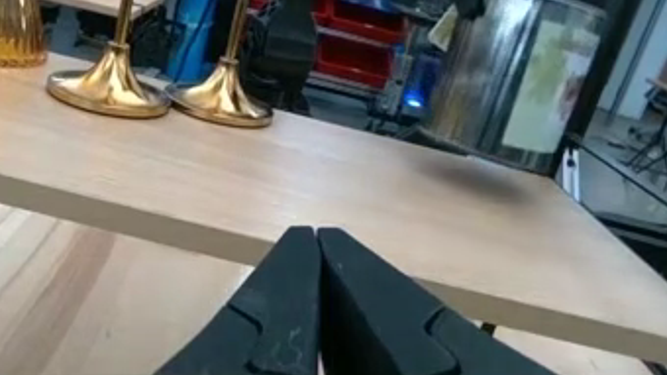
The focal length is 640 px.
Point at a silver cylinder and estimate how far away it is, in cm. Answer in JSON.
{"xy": [522, 50], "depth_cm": 33.6}
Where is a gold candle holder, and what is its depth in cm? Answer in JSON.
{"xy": [212, 99], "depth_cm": 36.9}
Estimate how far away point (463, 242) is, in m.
0.284
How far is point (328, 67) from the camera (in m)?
4.890
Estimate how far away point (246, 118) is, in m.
0.366
